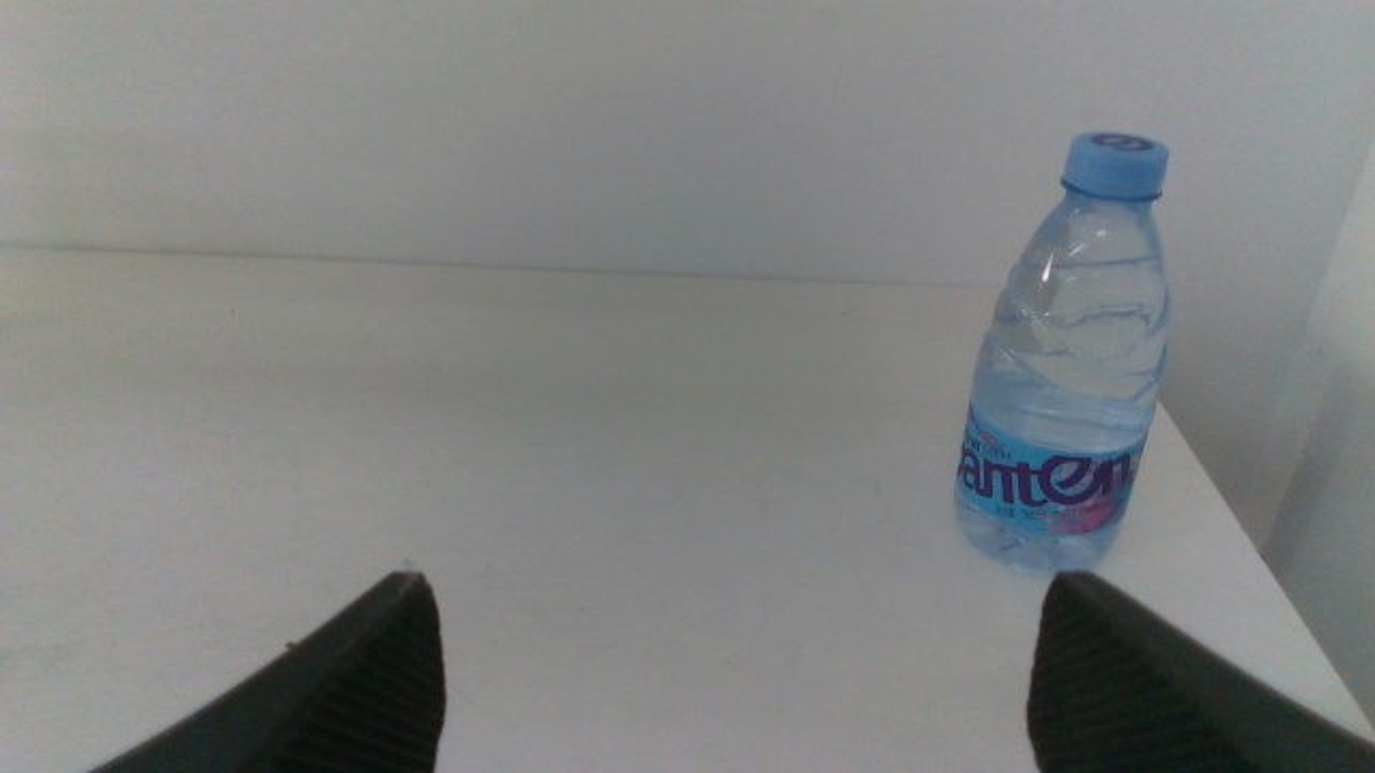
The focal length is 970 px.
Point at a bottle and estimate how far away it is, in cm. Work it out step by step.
Location: (1070, 353)
Edge pixels: (1027, 569), (1118, 134)
Size in pixels = √((1118 - 1027)² + (569 - 134)²) = 444 px
Real size ≈ 16.5 cm
Depth = focal length · real size / size in pixels = 970 · 16.5 / 444 = 36.0 cm
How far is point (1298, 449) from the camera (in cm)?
64.6
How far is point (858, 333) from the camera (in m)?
0.57
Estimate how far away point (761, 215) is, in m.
0.62
